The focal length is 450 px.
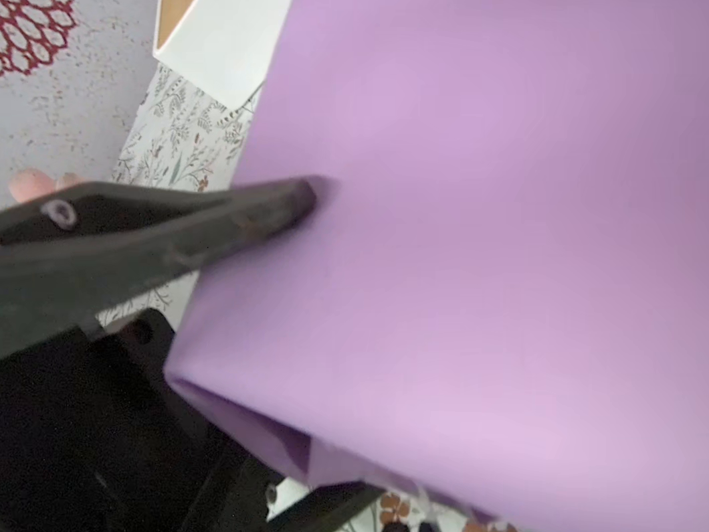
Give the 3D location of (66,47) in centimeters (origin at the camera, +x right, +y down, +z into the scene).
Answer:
(-33.3, -23.8, 59.7)

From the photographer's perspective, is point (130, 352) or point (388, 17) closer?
point (388, 17)

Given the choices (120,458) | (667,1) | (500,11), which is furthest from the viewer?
(120,458)

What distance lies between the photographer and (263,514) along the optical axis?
0.444 ft

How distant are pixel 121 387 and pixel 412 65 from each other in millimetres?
111

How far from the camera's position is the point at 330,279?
85mm

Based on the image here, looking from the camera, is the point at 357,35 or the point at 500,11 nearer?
the point at 500,11

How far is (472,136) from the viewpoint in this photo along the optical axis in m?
0.071

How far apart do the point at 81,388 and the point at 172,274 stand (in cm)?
5.4

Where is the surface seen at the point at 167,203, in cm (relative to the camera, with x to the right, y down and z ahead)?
(-4.3, -1.3, 11.4)

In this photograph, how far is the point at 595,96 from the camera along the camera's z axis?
0.058 metres

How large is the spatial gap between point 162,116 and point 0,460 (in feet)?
1.476

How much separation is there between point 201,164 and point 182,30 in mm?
95

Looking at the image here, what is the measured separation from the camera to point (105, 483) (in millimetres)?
120

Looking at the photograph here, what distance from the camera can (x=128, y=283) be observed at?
0.092m

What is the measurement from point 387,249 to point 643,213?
0.129ft

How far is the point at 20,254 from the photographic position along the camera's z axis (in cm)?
9.0

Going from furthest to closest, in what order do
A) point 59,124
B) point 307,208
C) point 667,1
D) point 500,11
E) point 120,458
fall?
point 59,124 > point 120,458 > point 307,208 > point 500,11 > point 667,1

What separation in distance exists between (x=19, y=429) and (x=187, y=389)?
3.6cm

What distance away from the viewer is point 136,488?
12.7 centimetres

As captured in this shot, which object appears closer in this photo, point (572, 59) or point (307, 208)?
point (572, 59)

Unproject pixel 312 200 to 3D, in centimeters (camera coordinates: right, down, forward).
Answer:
(-0.8, -1.3, 9.8)

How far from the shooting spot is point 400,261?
0.073 metres
